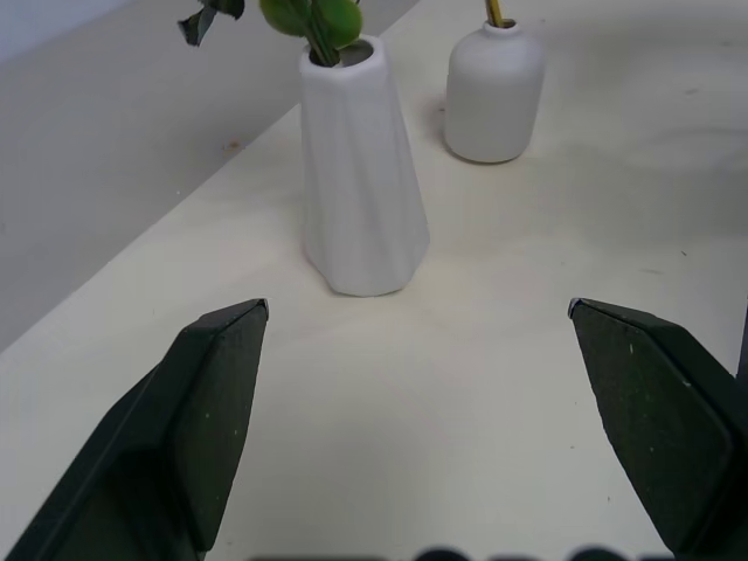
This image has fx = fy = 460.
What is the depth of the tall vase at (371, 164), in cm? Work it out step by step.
True span ≈ 5.7 cm
Edges: (304, 180), (410, 156)
Apparent span = √((410 - 304)² + (180 - 156)²) = 109 px
Depth = focal length · true span / apparent span = 460 · 5.7 / 109 = 24.1 cm
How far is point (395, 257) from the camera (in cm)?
26.6
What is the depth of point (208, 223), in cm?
34.3
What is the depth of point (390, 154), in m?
0.224
